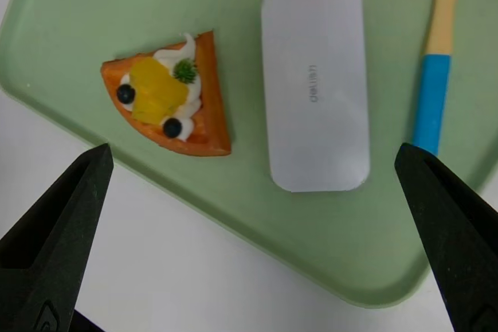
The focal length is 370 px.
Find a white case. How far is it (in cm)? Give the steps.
Position in the image: (316, 88)
Edge pixels: (264, 88), (366, 82)
Size in the image = √((366 - 264)² + (88 - 82)²) = 102 px
True size ≈ 6.1 cm
Distance = focal length × true size / size in the image = 370 × 6.1 / 102 = 22.1 cm
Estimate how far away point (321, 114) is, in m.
0.226
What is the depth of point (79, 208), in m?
0.093
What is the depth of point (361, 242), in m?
0.254
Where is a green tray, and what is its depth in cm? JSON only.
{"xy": [96, 12], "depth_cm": 30.3}
